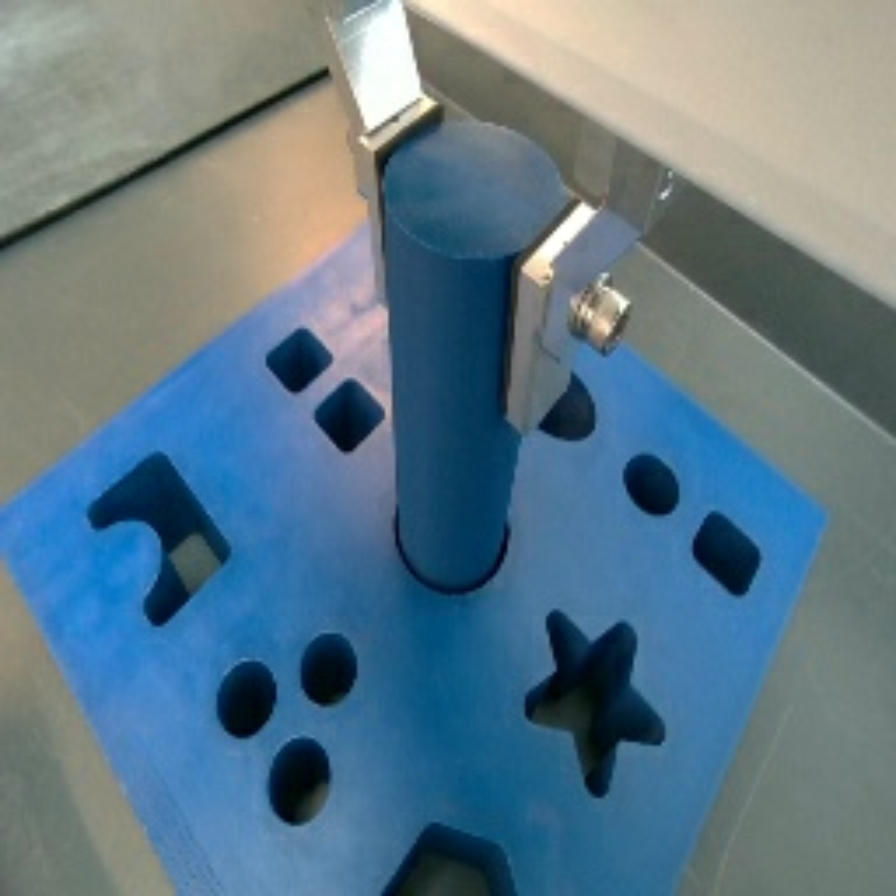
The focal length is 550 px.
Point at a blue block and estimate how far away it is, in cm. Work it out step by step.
Position in the image: (197, 642)
Edge pixels: (56, 467), (725, 761)
Apparent size = √((725 − 56)² + (761 − 467)²) = 731 px
True size ≈ 25.1 cm
Distance = focal length × true size / apparent size = 550 × 25.1 / 731 = 18.9 cm
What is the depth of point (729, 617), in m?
0.20
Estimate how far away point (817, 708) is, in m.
0.24
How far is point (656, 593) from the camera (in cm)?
20.0
